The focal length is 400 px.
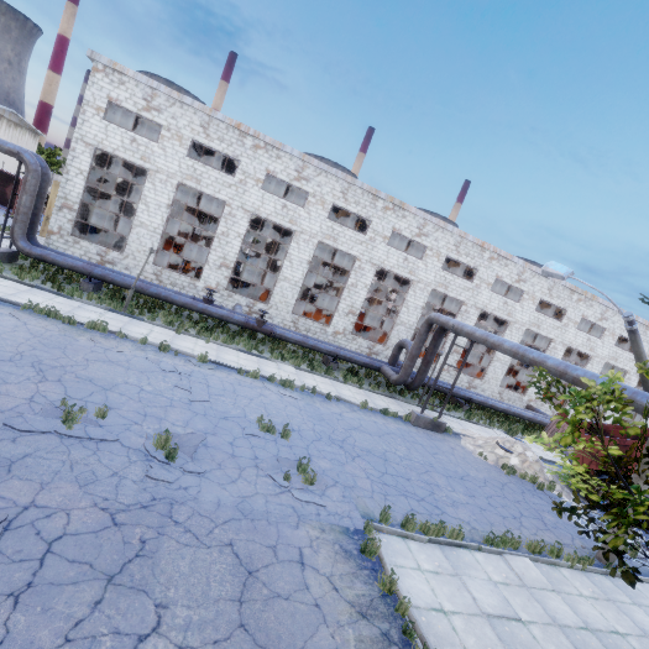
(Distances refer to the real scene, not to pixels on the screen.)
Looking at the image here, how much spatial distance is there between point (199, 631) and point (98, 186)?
2887 cm

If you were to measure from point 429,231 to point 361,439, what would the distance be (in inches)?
703

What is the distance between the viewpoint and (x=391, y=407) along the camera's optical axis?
20299 mm

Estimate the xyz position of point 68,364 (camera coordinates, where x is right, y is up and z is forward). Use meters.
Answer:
(-7.46, -1.18, 11.67)

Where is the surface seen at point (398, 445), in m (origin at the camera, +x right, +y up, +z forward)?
(2.93, -4.78, 15.33)

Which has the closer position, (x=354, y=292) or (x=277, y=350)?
(x=277, y=350)

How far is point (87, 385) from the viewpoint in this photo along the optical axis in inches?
429

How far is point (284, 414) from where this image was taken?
14066 mm

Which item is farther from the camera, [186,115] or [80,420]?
[186,115]

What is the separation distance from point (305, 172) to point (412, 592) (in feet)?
75.3

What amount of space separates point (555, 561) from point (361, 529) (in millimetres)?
6120

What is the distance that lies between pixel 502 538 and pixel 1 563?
1123 centimetres

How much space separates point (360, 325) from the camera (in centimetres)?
4267

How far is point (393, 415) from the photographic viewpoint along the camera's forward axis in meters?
18.7

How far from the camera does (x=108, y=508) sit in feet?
22.7

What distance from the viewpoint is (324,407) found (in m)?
16.4

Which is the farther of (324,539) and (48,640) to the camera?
(324,539)

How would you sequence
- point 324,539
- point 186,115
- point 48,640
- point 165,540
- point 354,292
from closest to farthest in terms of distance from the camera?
point 48,640
point 165,540
point 324,539
point 186,115
point 354,292

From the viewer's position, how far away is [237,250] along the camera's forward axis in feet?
82.3

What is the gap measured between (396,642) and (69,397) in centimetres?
904

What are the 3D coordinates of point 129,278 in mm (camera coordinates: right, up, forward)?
(-9802, 2267, 20171)

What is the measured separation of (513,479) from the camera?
16.6 metres

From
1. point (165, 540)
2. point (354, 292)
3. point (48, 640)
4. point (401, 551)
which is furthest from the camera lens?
point (354, 292)
